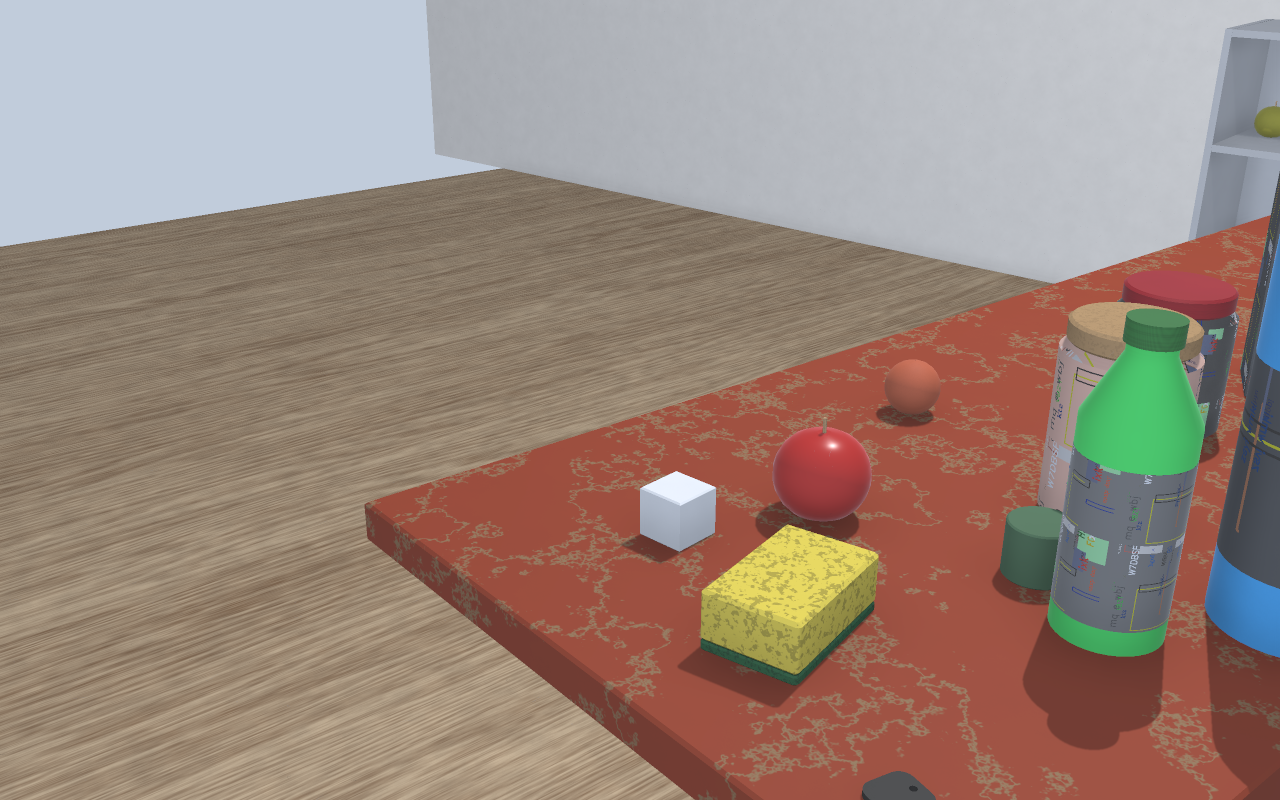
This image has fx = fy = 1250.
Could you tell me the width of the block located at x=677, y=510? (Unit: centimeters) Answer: My estimate is 4.7 cm.
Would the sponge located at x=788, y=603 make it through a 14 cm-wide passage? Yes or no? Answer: Yes
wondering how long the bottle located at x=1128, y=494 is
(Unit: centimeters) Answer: I'd put the bottle located at x=1128, y=494 at 18.7 cm.
